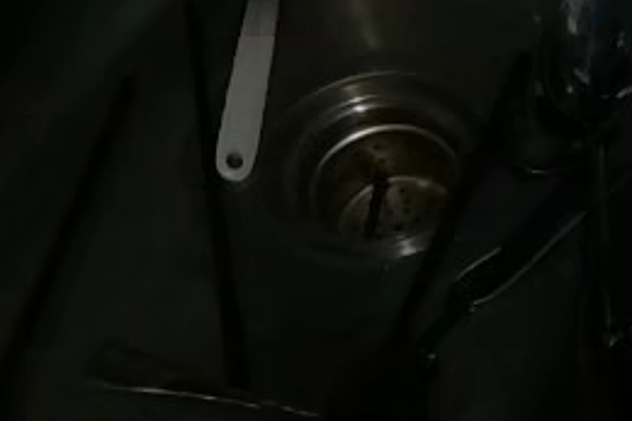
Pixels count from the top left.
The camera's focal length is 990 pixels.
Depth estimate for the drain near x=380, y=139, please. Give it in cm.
44.2 centimeters.
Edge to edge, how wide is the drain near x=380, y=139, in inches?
2.9 inches.
